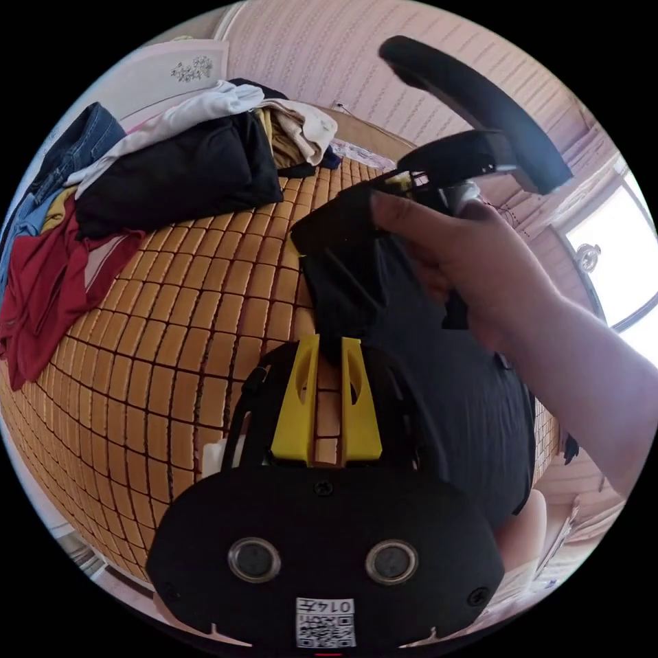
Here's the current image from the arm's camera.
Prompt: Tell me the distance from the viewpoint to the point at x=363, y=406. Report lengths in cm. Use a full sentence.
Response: From the lens, the point at x=363, y=406 is about 7.6cm away.

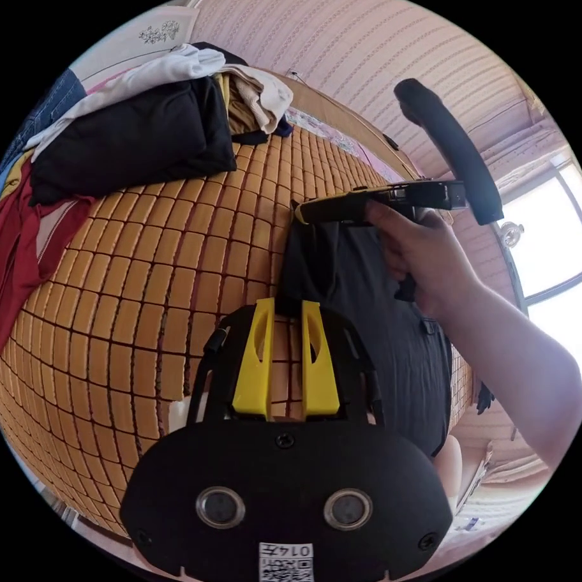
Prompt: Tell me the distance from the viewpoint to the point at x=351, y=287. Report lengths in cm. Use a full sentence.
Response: From the lens, the point at x=351, y=287 is about 28.6cm away.

